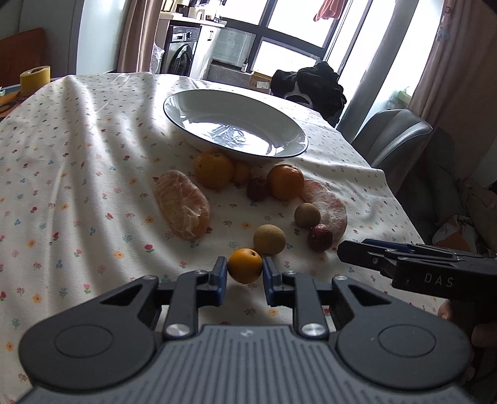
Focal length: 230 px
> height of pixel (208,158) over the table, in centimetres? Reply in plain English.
Pixel (208,158) is 2.8 cm above the table.
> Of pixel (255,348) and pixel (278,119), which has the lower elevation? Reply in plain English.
The one that's lower is pixel (278,119).
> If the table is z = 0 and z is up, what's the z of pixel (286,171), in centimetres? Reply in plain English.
Measured up from the table, pixel (286,171) is at 3.1 cm.
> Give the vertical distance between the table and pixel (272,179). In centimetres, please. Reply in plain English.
Measured up from the table, pixel (272,179) is at 2.0 cm.
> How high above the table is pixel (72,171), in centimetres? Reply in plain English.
Relative to the table, the height of pixel (72,171) is 0.0 cm.
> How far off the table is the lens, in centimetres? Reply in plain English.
The lens's height over the table is 15.2 cm.
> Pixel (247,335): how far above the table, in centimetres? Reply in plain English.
Pixel (247,335) is 9.0 cm above the table.
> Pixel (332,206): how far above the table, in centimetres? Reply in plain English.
Relative to the table, the height of pixel (332,206) is 1.7 cm.
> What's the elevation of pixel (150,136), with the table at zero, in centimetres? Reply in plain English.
Pixel (150,136) is 0.0 cm above the table.
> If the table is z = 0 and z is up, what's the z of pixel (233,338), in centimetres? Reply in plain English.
Relative to the table, the height of pixel (233,338) is 8.9 cm.
